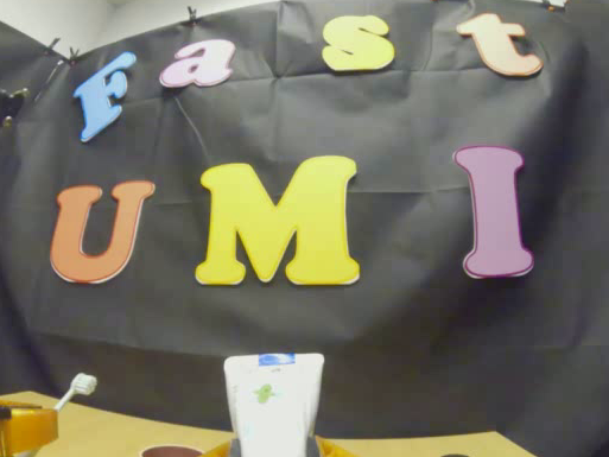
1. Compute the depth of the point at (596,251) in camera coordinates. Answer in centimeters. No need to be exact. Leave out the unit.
59
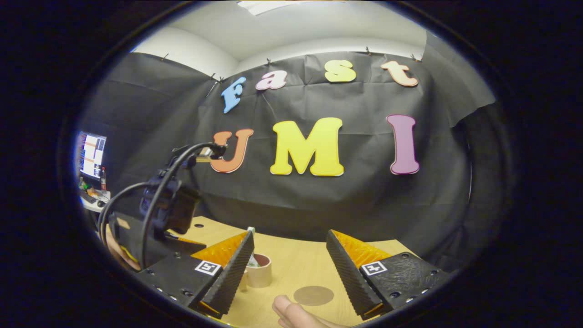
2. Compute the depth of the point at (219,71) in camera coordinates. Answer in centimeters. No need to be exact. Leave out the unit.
123
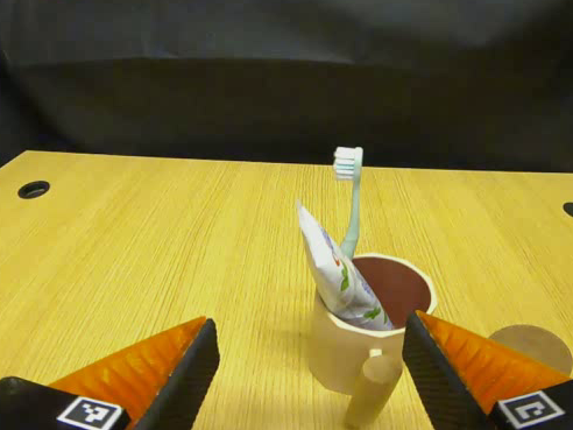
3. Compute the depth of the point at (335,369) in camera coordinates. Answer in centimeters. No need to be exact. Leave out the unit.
22
